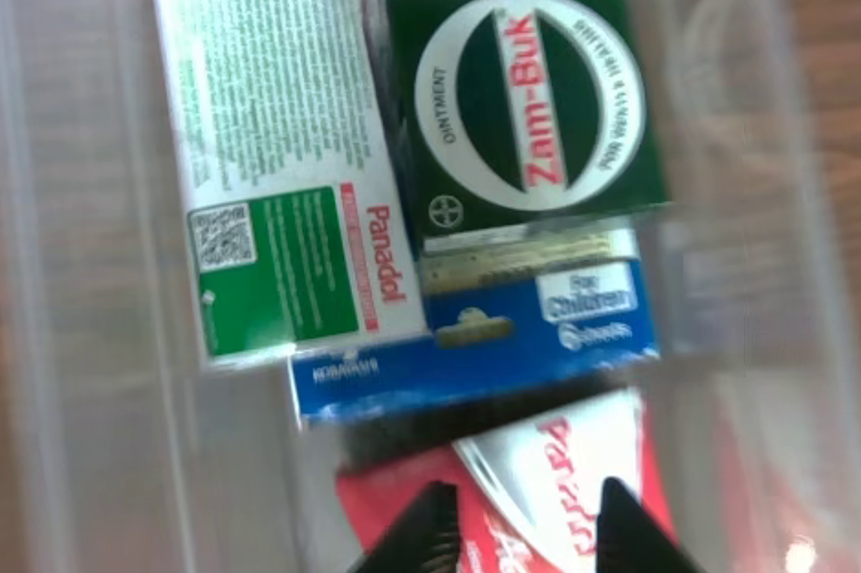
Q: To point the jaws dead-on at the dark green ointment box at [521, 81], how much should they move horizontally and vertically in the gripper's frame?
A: right 0.3 centimetres, up 5.7 centimetres
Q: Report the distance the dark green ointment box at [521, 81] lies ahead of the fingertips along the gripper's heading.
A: 7.7 centimetres
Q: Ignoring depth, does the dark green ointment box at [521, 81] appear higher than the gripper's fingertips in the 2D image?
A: yes
